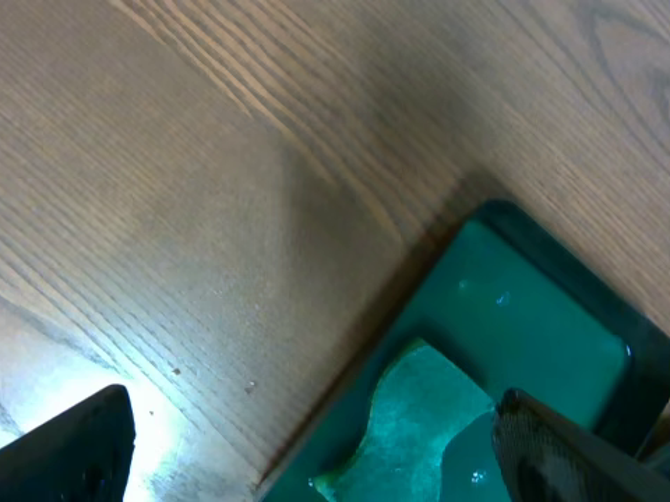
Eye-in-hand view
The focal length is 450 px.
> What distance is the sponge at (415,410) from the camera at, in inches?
11.2 inches.
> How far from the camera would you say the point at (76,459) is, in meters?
0.072 meters.
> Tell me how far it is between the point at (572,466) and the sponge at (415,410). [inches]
8.9 inches.
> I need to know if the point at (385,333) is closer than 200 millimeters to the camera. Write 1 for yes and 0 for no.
0
